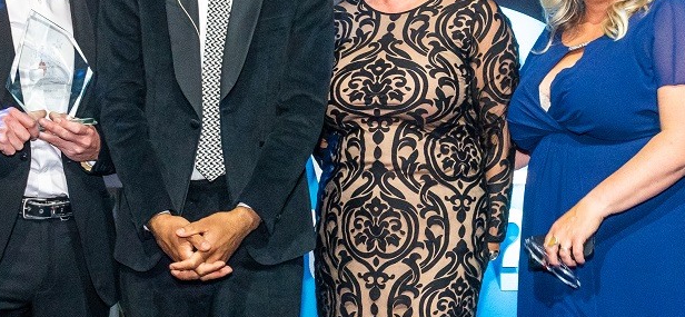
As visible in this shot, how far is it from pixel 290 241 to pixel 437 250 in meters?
0.34

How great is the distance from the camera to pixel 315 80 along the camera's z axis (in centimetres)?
253

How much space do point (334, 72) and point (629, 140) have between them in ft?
2.28

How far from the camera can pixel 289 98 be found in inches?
99.1

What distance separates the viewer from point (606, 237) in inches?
96.9

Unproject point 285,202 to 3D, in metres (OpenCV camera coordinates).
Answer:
(-0.12, 0.09, 2.49)

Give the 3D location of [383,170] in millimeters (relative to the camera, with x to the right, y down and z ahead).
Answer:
(92, 27, 2611)

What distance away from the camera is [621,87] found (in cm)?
241

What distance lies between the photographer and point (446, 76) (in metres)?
2.61

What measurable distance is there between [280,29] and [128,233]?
541 millimetres

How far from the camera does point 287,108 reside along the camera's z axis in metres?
2.52

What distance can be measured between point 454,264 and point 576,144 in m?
0.39

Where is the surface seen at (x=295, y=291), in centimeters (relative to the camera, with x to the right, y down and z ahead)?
(-10, 29, 254)

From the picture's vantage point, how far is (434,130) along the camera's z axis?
2.63 meters

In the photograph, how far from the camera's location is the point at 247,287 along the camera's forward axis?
250 centimetres

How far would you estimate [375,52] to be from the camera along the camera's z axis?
2.65m

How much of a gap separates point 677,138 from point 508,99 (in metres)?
0.46

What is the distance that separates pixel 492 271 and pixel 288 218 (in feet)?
2.02
